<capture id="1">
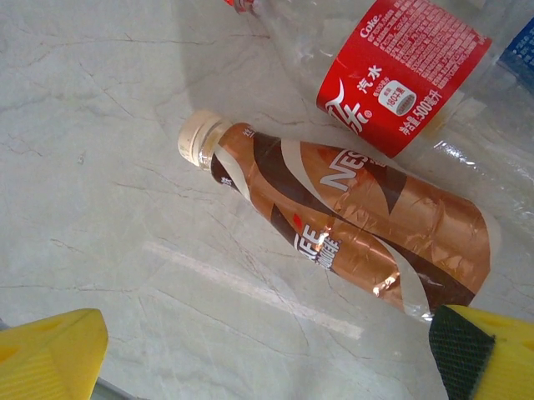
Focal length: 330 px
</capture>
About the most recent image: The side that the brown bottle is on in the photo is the right.
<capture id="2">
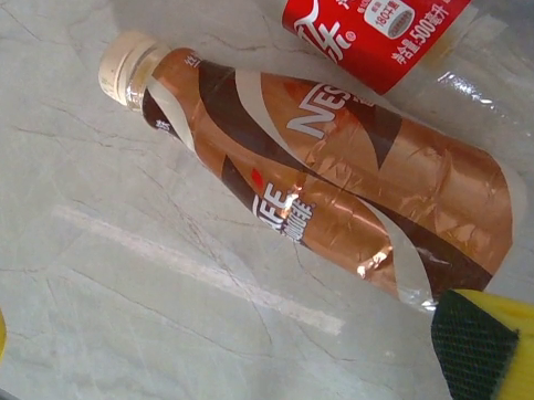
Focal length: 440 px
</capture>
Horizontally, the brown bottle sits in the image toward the right.
